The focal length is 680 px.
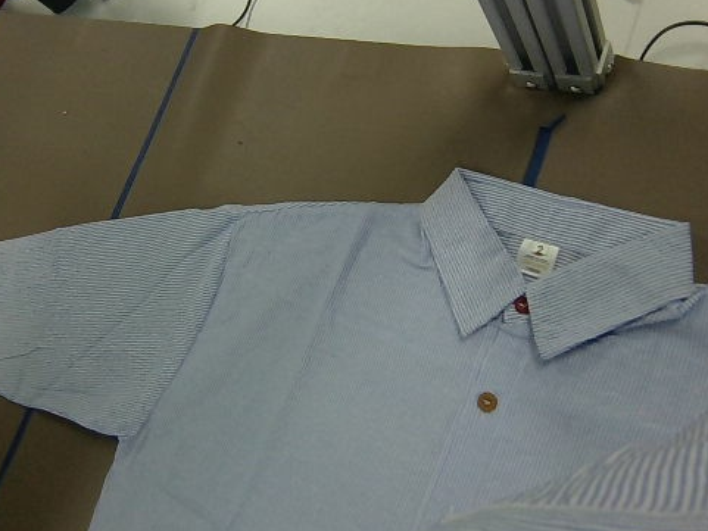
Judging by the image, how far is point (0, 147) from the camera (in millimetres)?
809

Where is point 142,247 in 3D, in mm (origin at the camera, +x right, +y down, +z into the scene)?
(-204, -17, 650)

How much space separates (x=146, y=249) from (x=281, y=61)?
222 mm

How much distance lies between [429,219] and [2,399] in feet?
1.548

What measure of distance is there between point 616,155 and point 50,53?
26.81 inches

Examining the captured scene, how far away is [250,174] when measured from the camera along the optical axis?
61.7 centimetres

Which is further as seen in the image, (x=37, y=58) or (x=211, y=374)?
(x=37, y=58)

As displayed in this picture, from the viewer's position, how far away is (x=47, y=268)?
70.3 cm

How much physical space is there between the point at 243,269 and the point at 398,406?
189mm

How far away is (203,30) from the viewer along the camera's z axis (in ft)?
2.316

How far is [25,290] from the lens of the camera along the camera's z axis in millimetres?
710

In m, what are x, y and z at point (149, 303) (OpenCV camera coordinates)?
(-0.188, 0.035, 0.625)

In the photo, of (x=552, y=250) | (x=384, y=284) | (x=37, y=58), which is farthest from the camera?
(x=37, y=58)

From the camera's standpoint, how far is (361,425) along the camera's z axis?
1.620ft

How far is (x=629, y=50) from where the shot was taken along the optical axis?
60.0 cm

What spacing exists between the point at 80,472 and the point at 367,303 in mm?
306

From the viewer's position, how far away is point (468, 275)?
0.491m

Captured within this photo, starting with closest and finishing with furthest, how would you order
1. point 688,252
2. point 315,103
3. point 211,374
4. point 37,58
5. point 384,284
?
point 688,252 → point 384,284 → point 211,374 → point 315,103 → point 37,58

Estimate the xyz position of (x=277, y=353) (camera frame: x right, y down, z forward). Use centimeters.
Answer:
(-6.1, 7.0, 54.4)

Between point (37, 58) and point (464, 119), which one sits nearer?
point (464, 119)

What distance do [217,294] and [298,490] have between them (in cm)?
18.4

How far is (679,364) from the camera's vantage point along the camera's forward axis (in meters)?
0.419

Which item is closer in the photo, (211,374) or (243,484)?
(243,484)
